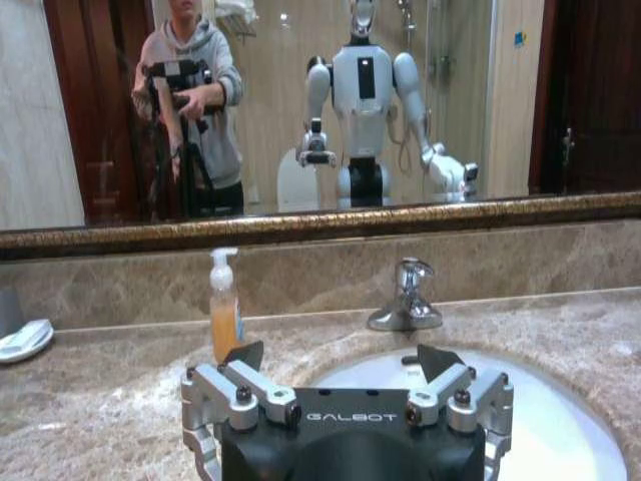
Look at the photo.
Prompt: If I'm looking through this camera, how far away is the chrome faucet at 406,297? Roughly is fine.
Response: 65cm.

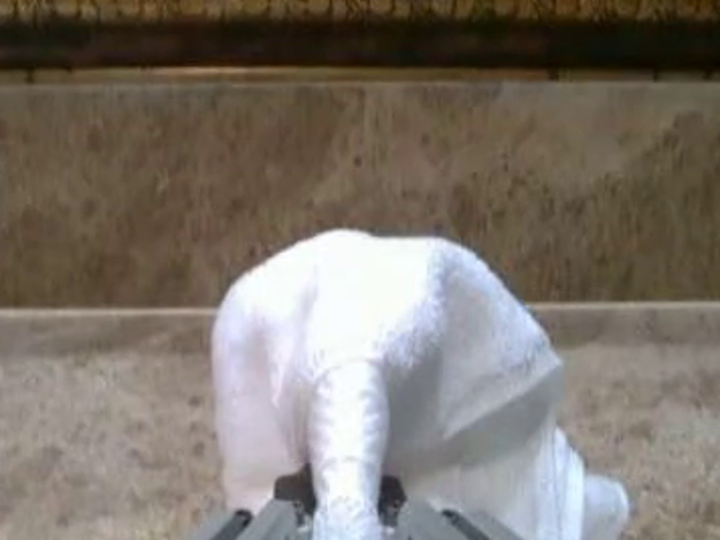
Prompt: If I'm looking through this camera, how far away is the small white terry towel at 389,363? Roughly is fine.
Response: 20cm.

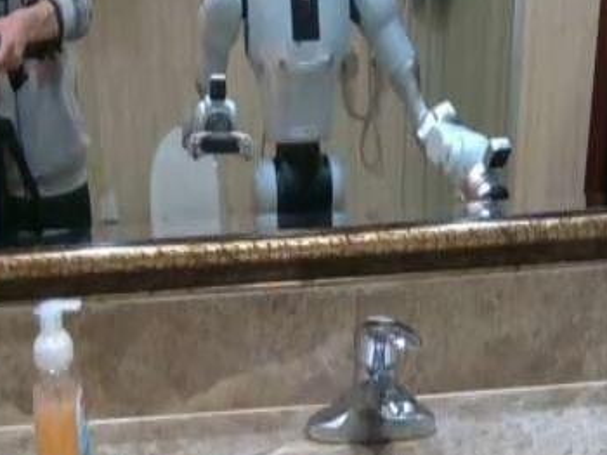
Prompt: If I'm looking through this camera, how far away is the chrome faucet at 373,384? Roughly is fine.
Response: 66cm.

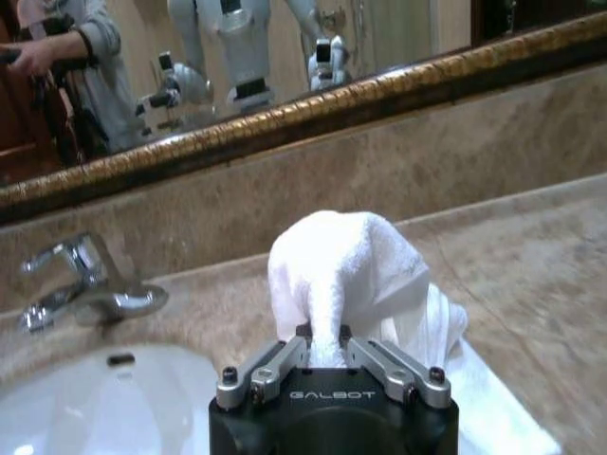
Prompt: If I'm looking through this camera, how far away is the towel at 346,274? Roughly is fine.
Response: 20cm.

